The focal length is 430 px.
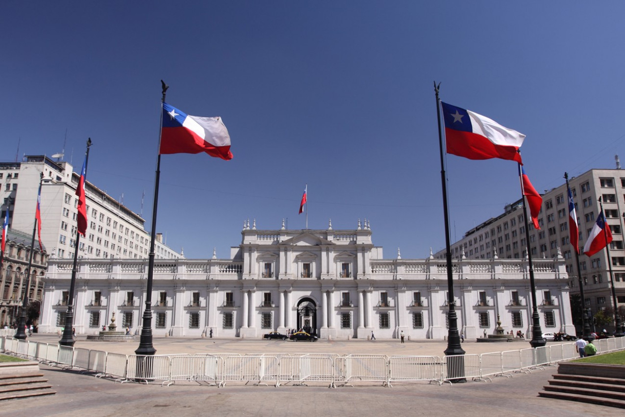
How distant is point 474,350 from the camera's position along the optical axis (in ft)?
113

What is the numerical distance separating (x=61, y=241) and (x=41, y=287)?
8318mm

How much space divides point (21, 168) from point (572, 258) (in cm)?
9363

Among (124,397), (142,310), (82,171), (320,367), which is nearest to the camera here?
(124,397)

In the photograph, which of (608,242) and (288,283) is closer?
(608,242)

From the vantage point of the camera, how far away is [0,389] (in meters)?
13.6

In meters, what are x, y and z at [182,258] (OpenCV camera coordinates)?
(-17.97, 6.95, 59.84)

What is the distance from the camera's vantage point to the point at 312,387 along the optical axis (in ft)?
53.8

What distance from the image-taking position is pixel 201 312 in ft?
189

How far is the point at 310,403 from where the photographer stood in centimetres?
1335

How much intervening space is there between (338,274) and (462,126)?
41922 millimetres

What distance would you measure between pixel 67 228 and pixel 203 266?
3251cm

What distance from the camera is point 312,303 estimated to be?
59594 millimetres

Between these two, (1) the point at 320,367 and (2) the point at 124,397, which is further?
(1) the point at 320,367

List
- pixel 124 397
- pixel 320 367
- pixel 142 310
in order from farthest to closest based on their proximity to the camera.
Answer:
pixel 142 310 > pixel 320 367 > pixel 124 397

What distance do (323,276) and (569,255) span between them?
1775 inches

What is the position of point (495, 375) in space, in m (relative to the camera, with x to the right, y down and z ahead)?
(8.15, 7.40, 19.23)

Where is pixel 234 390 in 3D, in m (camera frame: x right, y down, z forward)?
(-2.84, 6.57, 15.65)

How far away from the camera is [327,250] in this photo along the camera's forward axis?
5950 centimetres

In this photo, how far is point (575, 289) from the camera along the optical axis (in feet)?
243

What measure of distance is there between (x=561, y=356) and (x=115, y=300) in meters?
52.5

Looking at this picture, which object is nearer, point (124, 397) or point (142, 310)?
point (124, 397)

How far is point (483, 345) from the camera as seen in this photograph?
40.7 meters
